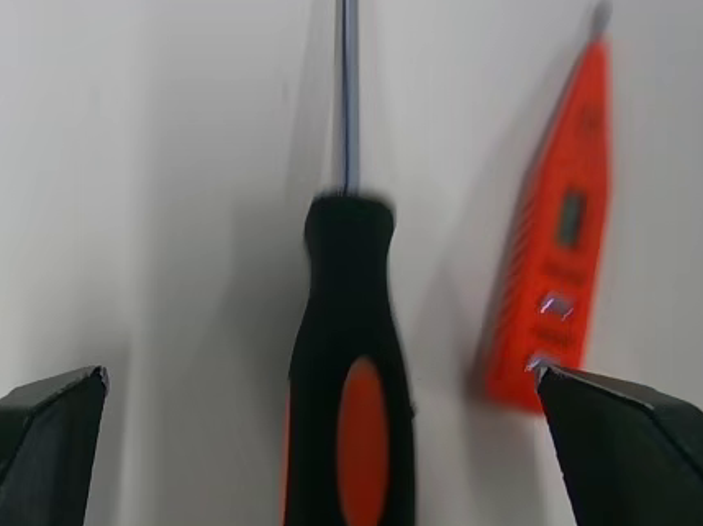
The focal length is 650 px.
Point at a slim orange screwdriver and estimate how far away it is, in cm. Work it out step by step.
Position in the image: (561, 264)
Endpoints: (524, 196), (606, 213)
Apparent size = √((606 - 524)² + (213 - 196)²) = 84 px
Actual size ≈ 1.7 cm
Distance from the camera = focal length · actual size / apparent size = 650 · 1.7 / 84 = 13.2 cm
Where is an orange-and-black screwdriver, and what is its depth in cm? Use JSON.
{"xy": [348, 436], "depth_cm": 11.0}
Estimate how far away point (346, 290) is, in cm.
12.0
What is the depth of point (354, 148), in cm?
14.0
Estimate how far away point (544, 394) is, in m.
0.10
